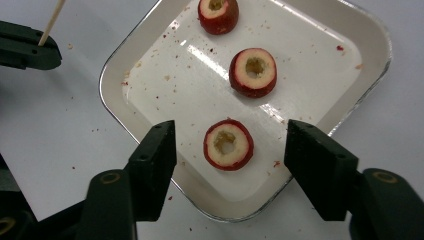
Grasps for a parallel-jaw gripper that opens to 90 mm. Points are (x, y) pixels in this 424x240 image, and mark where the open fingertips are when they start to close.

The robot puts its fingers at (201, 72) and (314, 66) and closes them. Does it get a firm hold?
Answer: Yes

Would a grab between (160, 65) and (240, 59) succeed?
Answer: No

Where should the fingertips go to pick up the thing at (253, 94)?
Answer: [[216, 88], [293, 69]]

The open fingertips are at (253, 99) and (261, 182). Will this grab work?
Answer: No

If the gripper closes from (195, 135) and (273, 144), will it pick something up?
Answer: Yes

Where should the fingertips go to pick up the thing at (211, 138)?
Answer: [[215, 185], [246, 108]]

